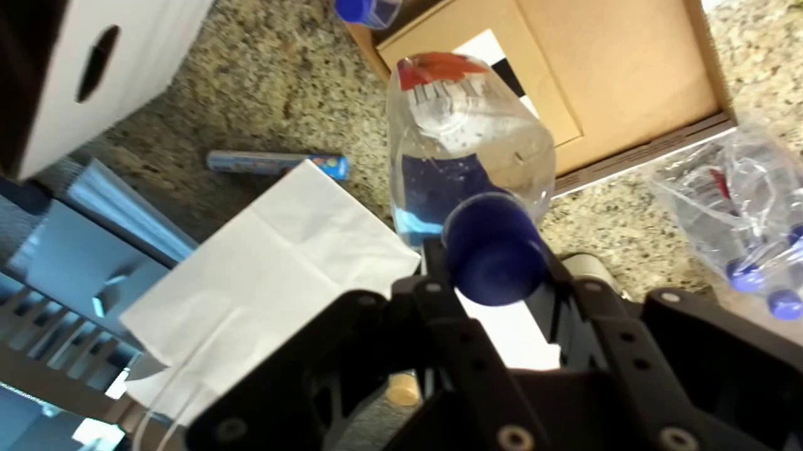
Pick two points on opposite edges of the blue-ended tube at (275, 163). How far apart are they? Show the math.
True span: about 22.9 cm
Opposite edges: (206, 158), (349, 169)
Apparent span = sqrt((349 - 206)^2 + (169 - 158)^2) = 143 px
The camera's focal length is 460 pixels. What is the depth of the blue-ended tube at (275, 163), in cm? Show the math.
Distance from the camera = focal length * true span / apparent span = 460 * 22.9 / 143 = 73.7 cm
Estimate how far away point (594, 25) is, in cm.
51.6
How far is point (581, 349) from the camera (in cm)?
11.2
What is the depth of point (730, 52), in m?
0.508
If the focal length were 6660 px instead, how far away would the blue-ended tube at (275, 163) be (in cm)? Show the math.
Distance from the camera = focal length * true span / apparent span = 6660 * 22.9 / 143 = 1066.5 cm
